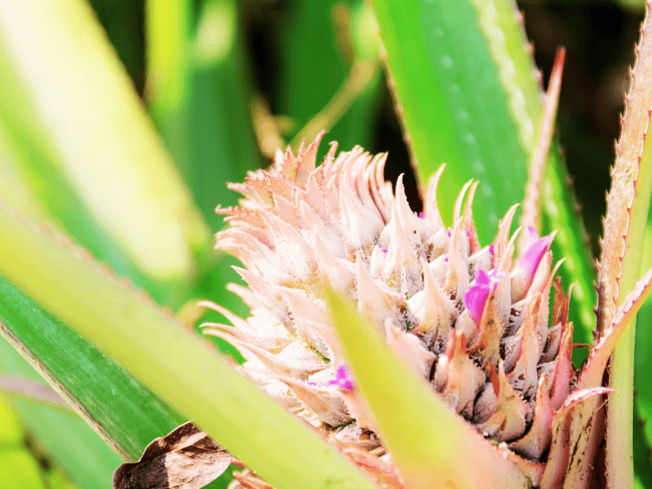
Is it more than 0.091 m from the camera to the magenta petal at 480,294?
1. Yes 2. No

1

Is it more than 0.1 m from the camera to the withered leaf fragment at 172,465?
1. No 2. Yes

2

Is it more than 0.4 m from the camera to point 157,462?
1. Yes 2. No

2

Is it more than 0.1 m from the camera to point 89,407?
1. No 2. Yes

2

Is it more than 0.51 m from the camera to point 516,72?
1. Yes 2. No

2

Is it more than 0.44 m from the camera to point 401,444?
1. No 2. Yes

1

